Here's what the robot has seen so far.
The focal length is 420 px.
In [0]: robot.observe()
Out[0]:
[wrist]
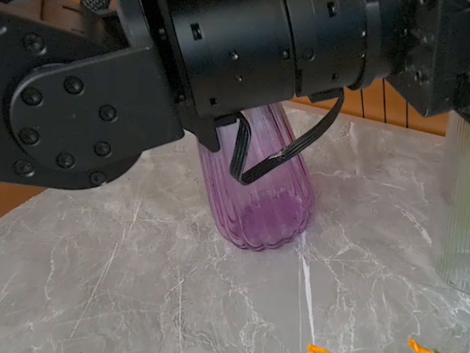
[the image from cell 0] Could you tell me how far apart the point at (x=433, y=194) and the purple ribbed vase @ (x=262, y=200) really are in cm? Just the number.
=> 18
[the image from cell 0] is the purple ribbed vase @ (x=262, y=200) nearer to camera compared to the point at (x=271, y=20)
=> nope
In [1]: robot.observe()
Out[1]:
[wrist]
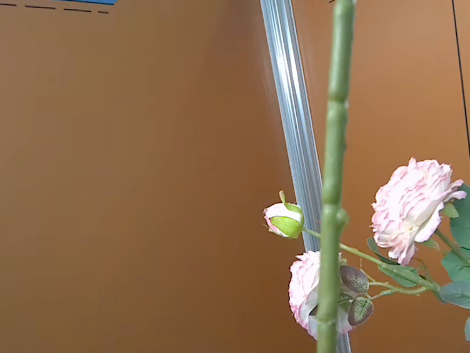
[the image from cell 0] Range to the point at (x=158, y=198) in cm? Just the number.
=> 55
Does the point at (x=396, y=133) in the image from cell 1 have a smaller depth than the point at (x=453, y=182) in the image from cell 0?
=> nope
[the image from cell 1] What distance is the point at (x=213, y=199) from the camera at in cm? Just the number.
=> 76
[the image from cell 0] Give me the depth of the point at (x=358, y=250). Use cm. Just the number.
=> 38
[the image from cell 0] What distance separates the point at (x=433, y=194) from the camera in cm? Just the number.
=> 41
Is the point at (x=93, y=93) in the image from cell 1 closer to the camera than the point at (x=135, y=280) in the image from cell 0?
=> nope
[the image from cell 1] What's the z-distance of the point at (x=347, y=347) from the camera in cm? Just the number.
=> 84
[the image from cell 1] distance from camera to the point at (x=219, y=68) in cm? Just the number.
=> 79
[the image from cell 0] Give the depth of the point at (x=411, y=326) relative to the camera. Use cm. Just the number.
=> 30
